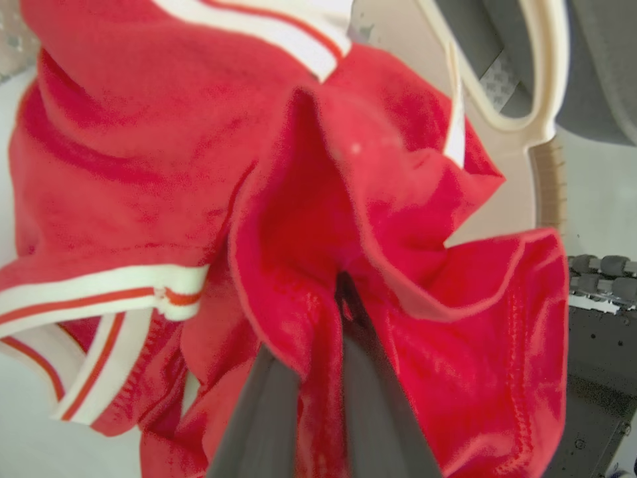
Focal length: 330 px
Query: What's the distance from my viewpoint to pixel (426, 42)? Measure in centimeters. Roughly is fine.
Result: 14
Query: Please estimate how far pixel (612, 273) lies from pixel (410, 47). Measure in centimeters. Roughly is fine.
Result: 40
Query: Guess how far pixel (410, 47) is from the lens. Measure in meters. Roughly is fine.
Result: 0.14
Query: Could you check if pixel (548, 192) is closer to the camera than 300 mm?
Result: Yes
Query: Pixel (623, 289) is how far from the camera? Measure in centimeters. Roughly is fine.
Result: 35
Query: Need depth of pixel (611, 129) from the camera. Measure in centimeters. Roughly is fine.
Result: 37
